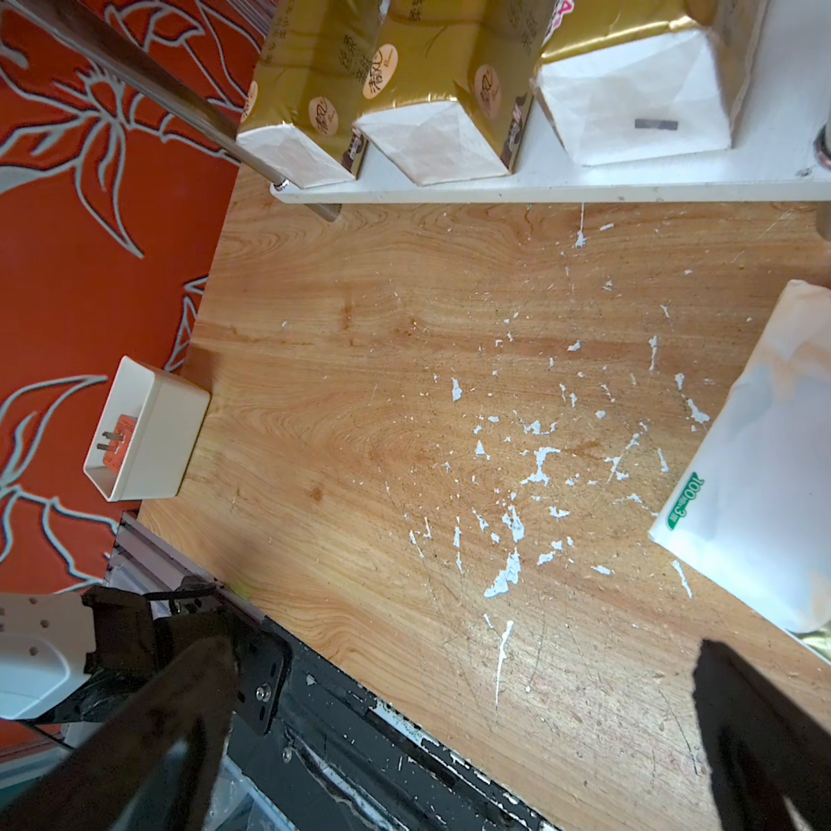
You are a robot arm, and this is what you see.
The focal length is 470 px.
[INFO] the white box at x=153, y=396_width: 12.3 cm.
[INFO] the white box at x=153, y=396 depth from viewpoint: 53.8 cm.
